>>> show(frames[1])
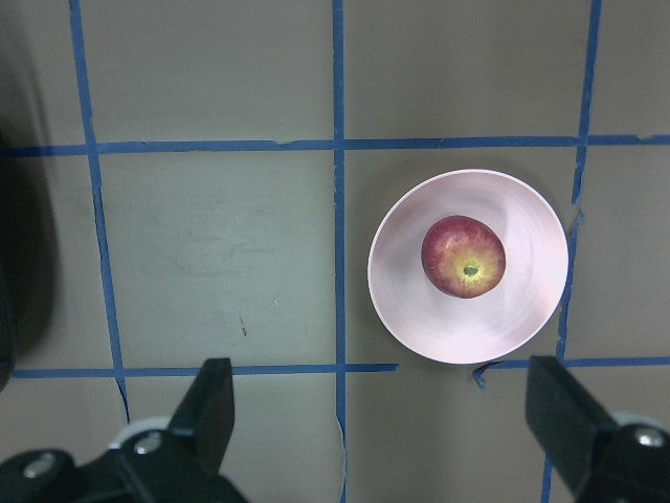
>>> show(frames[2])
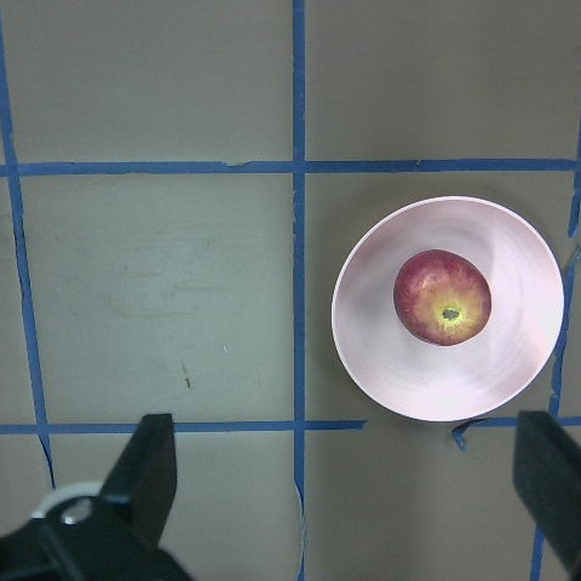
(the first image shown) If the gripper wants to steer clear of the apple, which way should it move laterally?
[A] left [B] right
A
